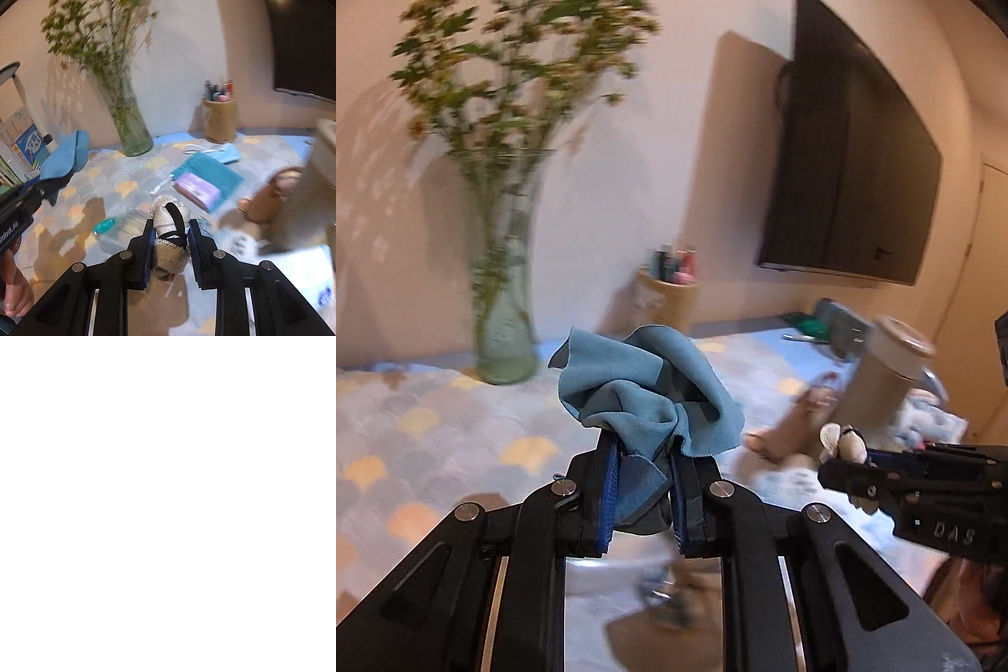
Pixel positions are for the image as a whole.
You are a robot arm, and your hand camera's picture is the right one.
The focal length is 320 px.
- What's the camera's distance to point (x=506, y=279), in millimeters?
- Seen from the camera, point (x=506, y=279) lies at a depth of 332mm.
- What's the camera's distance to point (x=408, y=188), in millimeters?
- Seen from the camera, point (x=408, y=188) lies at a depth of 254mm.
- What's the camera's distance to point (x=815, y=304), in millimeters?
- Seen from the camera, point (x=815, y=304) lies at a depth of 743mm.
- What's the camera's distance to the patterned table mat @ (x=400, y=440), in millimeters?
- Seen from the camera, the patterned table mat @ (x=400, y=440) lies at a depth of 233mm.
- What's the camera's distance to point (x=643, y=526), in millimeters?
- Seen from the camera, point (x=643, y=526) lies at a depth of 101mm.
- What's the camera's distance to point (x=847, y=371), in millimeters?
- Seen from the camera, point (x=847, y=371) lies at a depth of 577mm.
